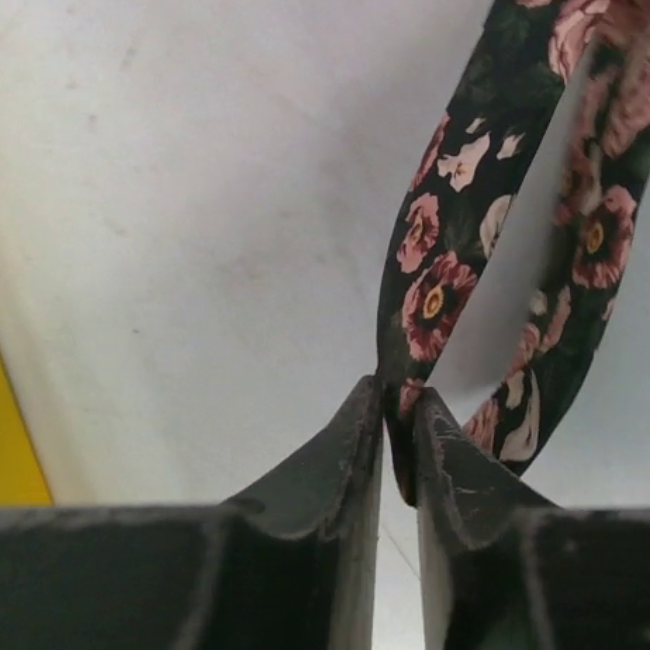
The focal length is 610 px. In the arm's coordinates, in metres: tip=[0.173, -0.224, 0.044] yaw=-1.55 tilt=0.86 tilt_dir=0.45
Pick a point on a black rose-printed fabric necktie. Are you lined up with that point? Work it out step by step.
Black rose-printed fabric necktie: pixel (642, 26)
Where the gripper would land, going straight down: (449, 374)
Offset right in the image ~ 0.053 m
Offset up in the image ~ 0.087 m
Image right, in the arm's axes = (cos(yaw), sin(yaw)) = (cos(-1.55), sin(-1.55)) = (0.021, -1.000)
Image up, in the arm's axes = (-sin(yaw), cos(yaw)) = (1.000, 0.021)
Move = offset right * image right + offset up * image up = 0.053 * (0.021, -1.000) + 0.087 * (1.000, 0.021) = (0.088, -0.051) m
New position = tip + move = (0.173, -0.224) + (0.088, -0.051) = (0.261, -0.275) m
Distance to move = sqrt(0.088**2 + (-0.051)**2) = 0.102 m
Lined up (within 0.02 m)? 0.102 >= 0.02, so no
